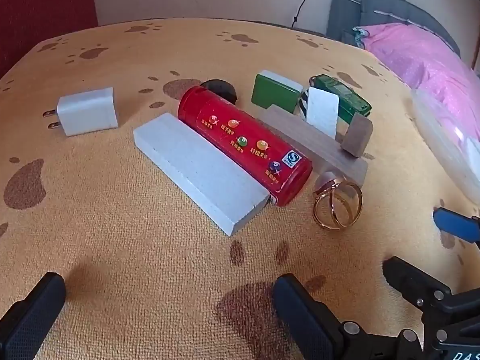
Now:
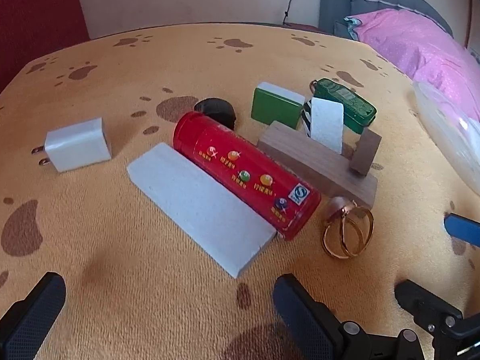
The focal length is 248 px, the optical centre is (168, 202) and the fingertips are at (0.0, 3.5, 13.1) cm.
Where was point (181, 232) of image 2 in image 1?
[180, 192]
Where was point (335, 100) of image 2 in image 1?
[332, 92]
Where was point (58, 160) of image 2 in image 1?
[67, 124]
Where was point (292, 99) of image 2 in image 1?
[290, 86]
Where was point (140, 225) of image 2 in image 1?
[141, 183]
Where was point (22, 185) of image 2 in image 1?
[29, 146]
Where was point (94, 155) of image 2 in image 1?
[102, 122]
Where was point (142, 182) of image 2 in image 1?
[146, 145]
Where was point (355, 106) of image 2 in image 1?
[351, 101]
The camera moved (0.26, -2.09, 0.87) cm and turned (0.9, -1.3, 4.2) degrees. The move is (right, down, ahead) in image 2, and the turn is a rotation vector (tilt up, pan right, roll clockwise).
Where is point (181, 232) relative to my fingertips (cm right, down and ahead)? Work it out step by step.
Same point in image 1: (180, 192)
Lens distortion: small
Corrected for the turn = (180, 192) rotated by (-0.9, 1.3, -4.2) degrees = (185, 195)
Disparity in y = 195 - 232 = -37 px
Pixels from centre = 195 - 202 = -7 px
Depth = (focal length * move down - pixels from centre * move ahead) / disparity = (248 * (-2.09) - (-7) * 0.87) / (-37) = (-518.32 - (-6.09)) / (-37) = -512.23 / (-37) = 13.8 cm
Right of the camera = (x - centre x) * depth / focal length = (181 - 168) * 13.8 / 248 = 0.7 cm
Down from the camera = (y - centre y) * depth / focal length = (232 - 202) * 13.8 / 248 = 1.7 cm
Offset = (right, down, depth) - fingertips = (0.7, 1.7, 13.8) - (0.0, 3.5, 13.1) = (0.7, -1.8, 0.7) cm
Is that point where the fingertips would close? maybe
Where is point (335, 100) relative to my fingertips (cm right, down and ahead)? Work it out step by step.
Same point in image 1: (332, 92)
Lens distortion: too large to triangulate
Depth: about 17.4 cm
Right of the camera: about 15.3 cm
Down from the camera: about -9.2 cm
Offset = (right, down, depth) - fingertips = (15.3, -9.2, 17.4) - (0.0, 3.5, 13.1) = (15.3, -12.7, 4.3) cm
Is that point where the fingertips would close? no
